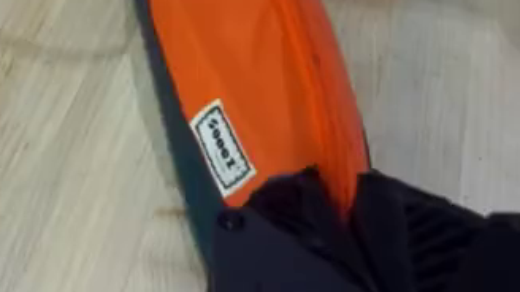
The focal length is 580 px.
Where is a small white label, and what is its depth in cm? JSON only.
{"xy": [227, 159], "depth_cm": 22.1}
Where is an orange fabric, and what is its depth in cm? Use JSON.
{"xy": [244, 30], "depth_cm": 21.5}
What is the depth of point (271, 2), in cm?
20.8
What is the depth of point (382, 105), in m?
0.30
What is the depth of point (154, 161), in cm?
28.2
